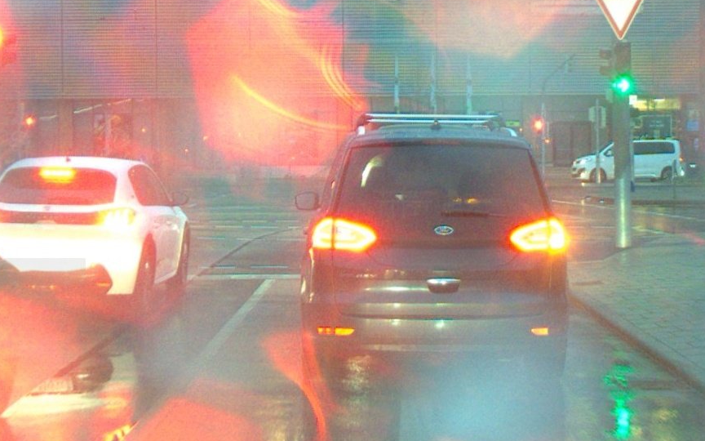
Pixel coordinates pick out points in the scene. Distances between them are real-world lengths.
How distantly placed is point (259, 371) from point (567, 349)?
194 cm

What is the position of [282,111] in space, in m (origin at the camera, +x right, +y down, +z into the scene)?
(-4.05, -6.05, 76.88)

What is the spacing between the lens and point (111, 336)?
483 inches

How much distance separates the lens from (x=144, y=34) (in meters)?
76.3

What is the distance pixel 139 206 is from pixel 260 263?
15.7ft

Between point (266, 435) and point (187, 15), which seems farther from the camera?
point (187, 15)

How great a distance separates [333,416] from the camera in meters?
8.14

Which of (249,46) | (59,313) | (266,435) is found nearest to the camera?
(266,435)

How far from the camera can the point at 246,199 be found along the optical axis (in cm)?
817

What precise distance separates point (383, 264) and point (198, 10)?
69431mm

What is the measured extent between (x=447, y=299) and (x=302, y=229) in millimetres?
995

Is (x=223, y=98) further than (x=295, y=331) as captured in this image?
Yes

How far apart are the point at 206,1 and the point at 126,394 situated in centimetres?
6547

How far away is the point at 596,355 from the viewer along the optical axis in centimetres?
819

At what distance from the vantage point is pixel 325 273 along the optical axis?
327 inches

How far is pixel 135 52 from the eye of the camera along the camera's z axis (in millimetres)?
76363

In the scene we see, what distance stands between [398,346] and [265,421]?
92cm

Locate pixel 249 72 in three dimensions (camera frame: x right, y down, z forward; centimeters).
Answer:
(-593, -814, 7602)

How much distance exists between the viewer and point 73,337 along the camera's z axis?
40.2 feet

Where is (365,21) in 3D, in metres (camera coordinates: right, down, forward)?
(0.74, -10.88, 75.51)

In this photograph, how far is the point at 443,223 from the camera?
27.0ft

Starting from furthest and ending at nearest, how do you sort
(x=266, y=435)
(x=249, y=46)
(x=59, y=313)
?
(x=249, y=46) → (x=59, y=313) → (x=266, y=435)

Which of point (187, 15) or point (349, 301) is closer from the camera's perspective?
point (349, 301)
